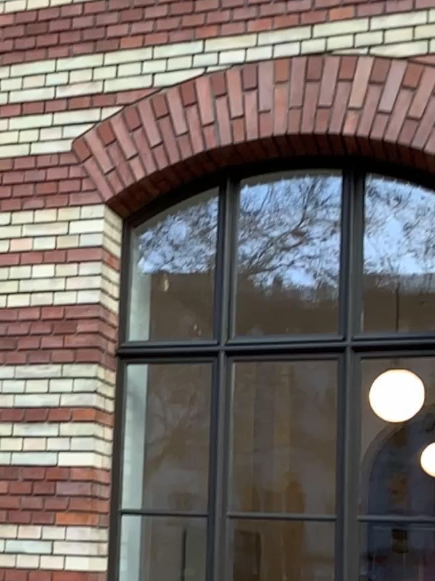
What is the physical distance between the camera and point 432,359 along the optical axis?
15.8 ft

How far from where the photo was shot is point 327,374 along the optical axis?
4.98 m

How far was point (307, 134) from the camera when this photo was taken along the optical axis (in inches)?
197

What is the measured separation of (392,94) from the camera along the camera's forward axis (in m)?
4.94
